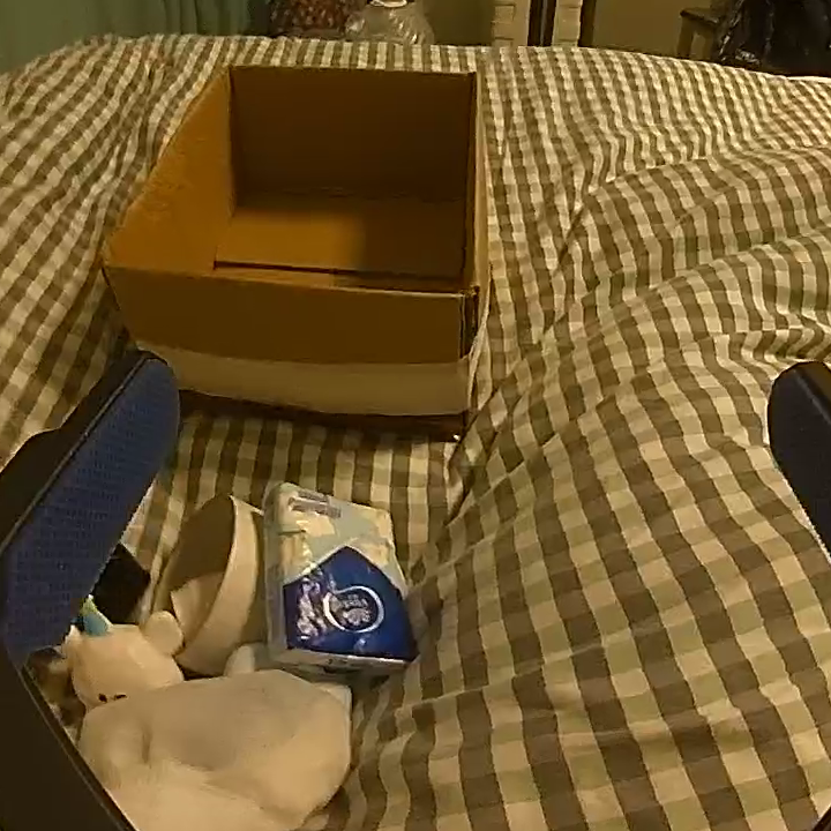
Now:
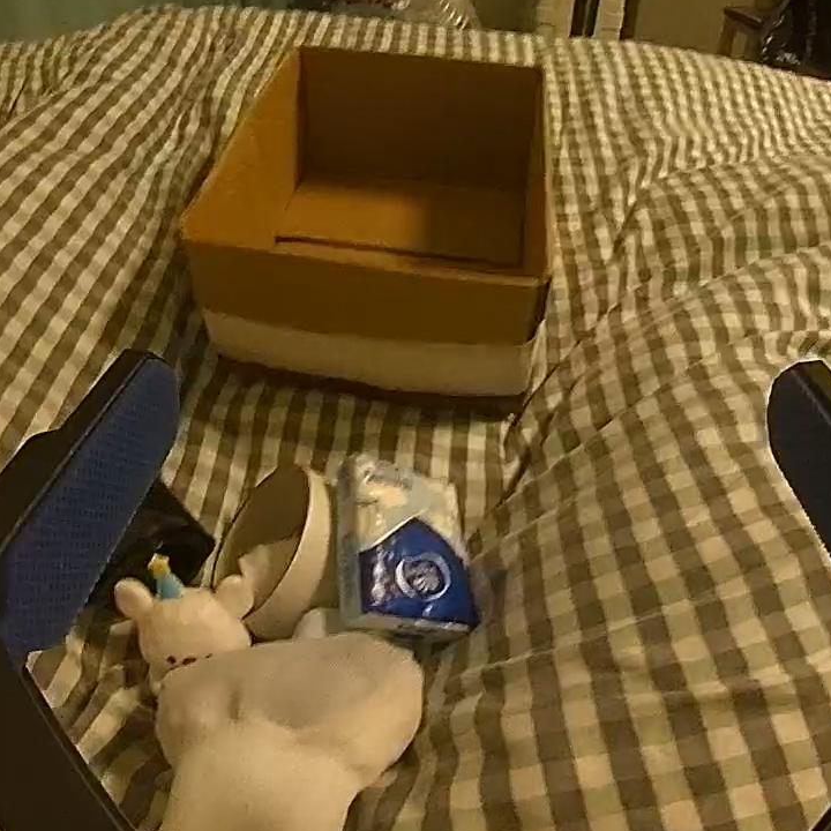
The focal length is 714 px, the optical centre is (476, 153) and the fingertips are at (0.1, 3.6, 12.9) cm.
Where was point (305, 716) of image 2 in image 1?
[217, 757]
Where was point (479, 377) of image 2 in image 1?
[417, 397]
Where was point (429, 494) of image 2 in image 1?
[360, 522]
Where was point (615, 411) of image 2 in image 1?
[558, 426]
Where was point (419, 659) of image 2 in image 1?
[356, 695]
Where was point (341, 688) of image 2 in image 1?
[254, 729]
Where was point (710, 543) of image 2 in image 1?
[653, 565]
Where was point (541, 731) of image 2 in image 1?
[469, 775]
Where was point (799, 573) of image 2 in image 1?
[749, 595]
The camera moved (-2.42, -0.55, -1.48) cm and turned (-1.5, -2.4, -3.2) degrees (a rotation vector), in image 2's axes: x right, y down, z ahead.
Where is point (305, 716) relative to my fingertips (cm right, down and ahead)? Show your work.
Match in image 1: (217, 757)
Lens distortion: too large to triangulate
Depth ≈ 15.3 cm
Right of the camera ≈ -4.9 cm
Down from the camera ≈ 16.2 cm
Offset = (right, down, depth) - fingertips = (-4.9, 16.2, 15.3) - (0.1, 3.6, 12.9) = (-5.0, 12.6, 2.4) cm
Would the fingertips close on that exact spot? no
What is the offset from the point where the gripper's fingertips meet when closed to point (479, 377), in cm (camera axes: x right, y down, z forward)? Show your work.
Match in image 1: (417, 397)
Lens distortion: too large to triangulate
Depth ≈ 36.4 cm
Right of the camera ≈ 0.1 cm
Down from the camera ≈ 11.9 cm
Offset = (right, down, depth) - fingertips = (0.1, 11.9, 36.4) - (0.1, 3.6, 12.9) = (0.0, 8.3, 23.5) cm
Would the fingertips close on that exact spot? no
